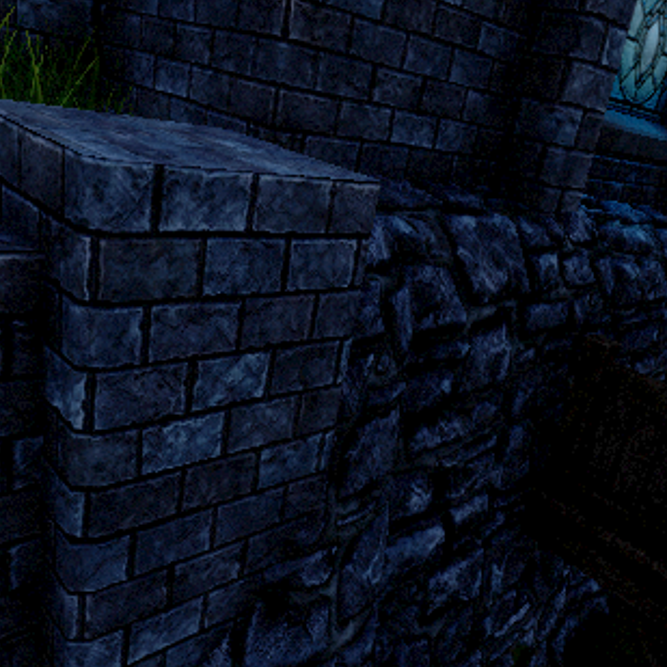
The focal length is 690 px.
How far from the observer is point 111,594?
225 cm

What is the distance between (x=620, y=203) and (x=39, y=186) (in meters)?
5.02

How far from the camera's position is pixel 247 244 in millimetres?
2096

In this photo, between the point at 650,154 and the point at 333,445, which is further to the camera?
the point at 650,154

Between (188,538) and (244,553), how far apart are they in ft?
0.95

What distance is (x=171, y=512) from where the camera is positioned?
7.49ft

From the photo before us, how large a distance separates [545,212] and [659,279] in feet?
4.89

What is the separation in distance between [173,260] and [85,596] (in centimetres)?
109

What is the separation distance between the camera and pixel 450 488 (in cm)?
389

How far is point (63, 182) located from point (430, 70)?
2.53 m

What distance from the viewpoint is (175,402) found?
2.14 metres

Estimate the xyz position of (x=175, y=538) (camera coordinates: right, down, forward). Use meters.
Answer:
(-0.51, 0.68, 2.33)

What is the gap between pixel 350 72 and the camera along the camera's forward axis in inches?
137

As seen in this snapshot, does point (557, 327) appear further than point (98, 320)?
Yes

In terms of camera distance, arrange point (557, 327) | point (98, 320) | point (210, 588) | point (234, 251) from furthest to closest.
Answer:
point (557, 327)
point (210, 588)
point (234, 251)
point (98, 320)

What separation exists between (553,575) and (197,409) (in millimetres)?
3932

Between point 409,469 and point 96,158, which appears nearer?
point 96,158

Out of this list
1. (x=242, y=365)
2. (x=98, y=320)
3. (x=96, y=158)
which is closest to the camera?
(x=96, y=158)

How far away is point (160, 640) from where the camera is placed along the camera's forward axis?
246 cm

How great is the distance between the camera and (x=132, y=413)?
80.9 inches

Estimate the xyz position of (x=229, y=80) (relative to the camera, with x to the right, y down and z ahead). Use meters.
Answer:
(-0.49, -1.23, 3.53)

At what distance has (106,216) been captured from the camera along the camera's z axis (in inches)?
71.3

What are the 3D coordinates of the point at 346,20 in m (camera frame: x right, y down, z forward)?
(0.08, -1.47, 3.36)
